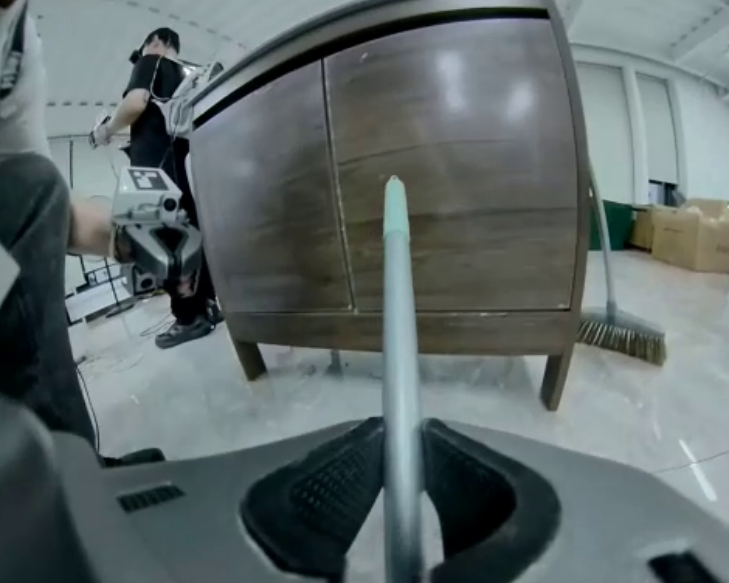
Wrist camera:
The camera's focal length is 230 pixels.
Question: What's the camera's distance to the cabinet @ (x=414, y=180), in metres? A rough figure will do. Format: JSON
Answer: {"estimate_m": 0.33}

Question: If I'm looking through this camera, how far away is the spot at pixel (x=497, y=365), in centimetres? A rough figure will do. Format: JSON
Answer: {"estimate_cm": 51}

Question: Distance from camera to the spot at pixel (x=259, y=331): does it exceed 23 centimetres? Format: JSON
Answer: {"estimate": true}

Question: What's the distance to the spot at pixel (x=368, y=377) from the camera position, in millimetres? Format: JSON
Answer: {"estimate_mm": 581}

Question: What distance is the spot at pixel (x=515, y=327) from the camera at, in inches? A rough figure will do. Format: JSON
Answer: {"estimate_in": 13}

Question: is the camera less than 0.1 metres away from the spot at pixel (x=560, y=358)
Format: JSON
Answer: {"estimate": false}

